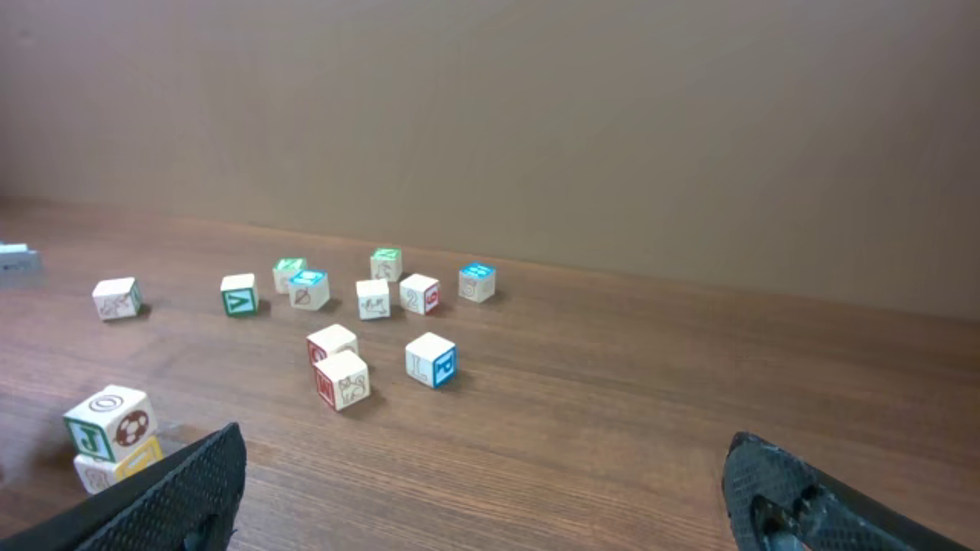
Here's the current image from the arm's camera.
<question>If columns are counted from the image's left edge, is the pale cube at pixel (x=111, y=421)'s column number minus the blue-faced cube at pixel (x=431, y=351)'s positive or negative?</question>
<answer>Negative</answer>
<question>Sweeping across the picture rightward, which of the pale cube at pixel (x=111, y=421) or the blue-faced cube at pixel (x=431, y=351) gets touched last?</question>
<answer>The blue-faced cube</answer>
